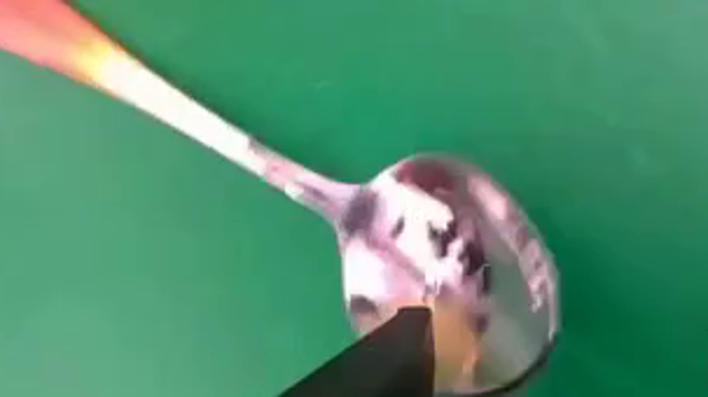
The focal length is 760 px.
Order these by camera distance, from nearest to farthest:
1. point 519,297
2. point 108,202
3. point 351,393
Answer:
point 351,393 → point 519,297 → point 108,202

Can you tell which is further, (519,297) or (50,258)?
(50,258)

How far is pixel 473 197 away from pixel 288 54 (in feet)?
0.192

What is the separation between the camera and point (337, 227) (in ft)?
0.468

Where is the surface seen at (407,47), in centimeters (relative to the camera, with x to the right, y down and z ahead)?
(1.1, -2.8, 14.5)

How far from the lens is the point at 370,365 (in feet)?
0.282

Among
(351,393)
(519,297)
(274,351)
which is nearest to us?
(351,393)

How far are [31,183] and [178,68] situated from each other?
52 mm

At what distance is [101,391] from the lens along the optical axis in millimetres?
178

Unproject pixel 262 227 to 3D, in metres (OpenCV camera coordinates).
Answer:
(-0.017, 0.006, 0.158)

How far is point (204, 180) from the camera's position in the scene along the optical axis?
169 mm

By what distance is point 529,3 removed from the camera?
0.132m

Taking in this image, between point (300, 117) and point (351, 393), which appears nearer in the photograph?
point (351, 393)

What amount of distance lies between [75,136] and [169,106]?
3.4cm

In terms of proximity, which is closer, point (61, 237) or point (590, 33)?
point (590, 33)

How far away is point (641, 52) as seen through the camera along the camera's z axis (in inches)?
4.69

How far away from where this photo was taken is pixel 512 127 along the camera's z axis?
130 millimetres

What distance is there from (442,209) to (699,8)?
5.3cm

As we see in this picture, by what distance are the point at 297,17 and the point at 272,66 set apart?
1.1cm

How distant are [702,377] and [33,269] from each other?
15.6cm

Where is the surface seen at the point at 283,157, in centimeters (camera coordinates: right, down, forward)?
(-1.3, -0.8, 15.6)

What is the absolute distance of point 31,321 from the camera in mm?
195

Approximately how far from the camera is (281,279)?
0.154 metres
